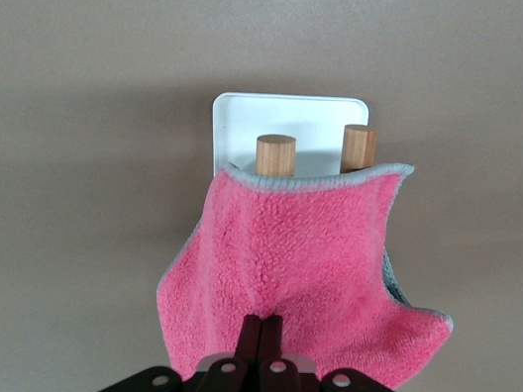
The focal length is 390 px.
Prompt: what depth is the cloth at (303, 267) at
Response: 16.1 centimeters

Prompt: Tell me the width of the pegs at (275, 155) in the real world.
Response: 1.5 centimeters

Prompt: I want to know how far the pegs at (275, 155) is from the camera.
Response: 14.2 centimeters

